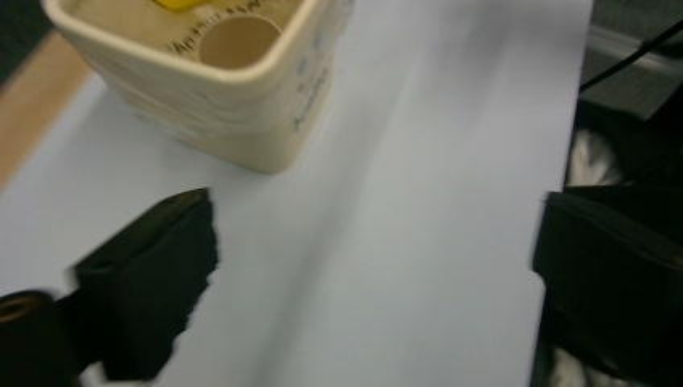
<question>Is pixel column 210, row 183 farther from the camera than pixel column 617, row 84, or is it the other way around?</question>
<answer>Pixel column 617, row 84</answer>
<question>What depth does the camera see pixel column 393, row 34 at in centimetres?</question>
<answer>40.5cm</answer>
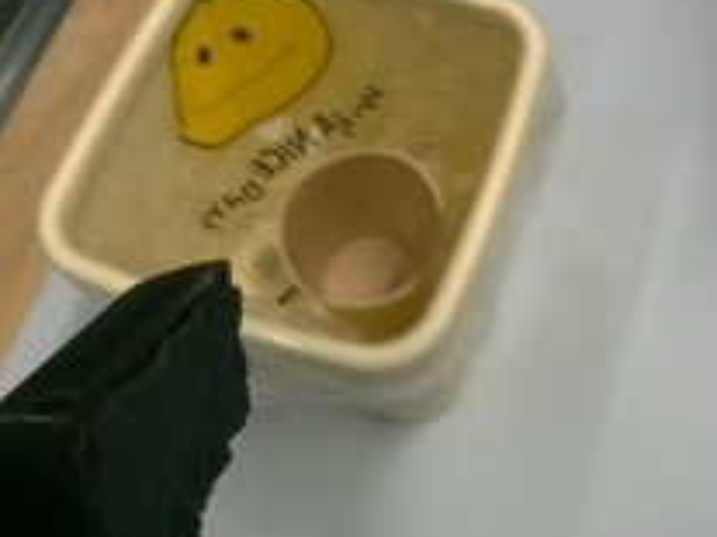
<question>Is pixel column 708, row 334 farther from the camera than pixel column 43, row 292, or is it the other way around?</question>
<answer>Pixel column 43, row 292</answer>
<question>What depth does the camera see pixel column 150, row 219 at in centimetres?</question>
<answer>34.3cm</answer>
